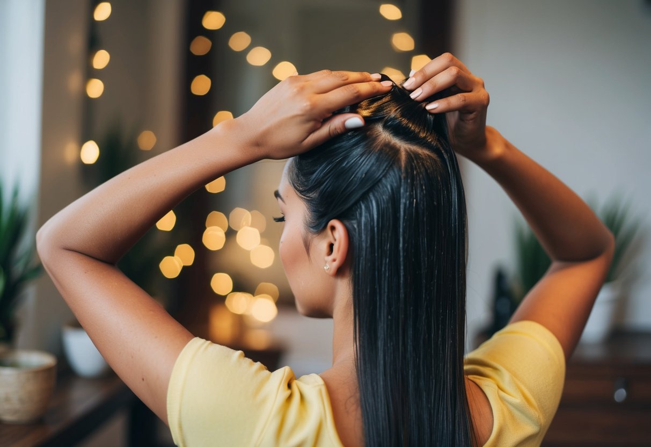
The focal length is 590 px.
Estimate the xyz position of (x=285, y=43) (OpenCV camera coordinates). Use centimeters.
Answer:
(-19, -87, 287)

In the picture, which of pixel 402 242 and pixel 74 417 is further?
pixel 74 417

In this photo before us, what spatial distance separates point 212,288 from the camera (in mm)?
2988

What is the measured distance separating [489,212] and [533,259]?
0.41 m

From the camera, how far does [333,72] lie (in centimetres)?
71

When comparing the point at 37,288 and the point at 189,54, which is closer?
the point at 37,288

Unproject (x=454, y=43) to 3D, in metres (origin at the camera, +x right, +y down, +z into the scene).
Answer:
(0.60, -0.83, 2.74)

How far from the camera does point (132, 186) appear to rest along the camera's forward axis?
74 cm

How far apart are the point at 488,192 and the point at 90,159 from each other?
66.9 inches

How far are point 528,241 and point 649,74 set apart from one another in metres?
0.96

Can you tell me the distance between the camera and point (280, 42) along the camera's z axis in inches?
113

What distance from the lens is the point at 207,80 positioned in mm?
2928

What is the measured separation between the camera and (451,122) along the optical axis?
90cm

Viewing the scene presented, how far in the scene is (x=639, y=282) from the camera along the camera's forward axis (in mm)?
2654

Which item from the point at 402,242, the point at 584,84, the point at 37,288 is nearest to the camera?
the point at 402,242

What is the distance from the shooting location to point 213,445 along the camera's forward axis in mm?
664

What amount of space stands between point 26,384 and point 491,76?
86.7 inches

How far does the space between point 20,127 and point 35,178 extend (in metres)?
0.16

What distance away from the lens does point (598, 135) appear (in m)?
2.66

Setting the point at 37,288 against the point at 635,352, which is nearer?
the point at 37,288

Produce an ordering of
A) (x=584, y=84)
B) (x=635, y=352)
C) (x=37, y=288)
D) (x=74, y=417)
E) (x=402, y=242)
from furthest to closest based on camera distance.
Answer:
(x=584, y=84)
(x=635, y=352)
(x=37, y=288)
(x=74, y=417)
(x=402, y=242)

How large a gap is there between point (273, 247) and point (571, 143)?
1.49 m

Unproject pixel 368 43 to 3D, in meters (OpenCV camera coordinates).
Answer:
(0.21, -0.86, 2.84)
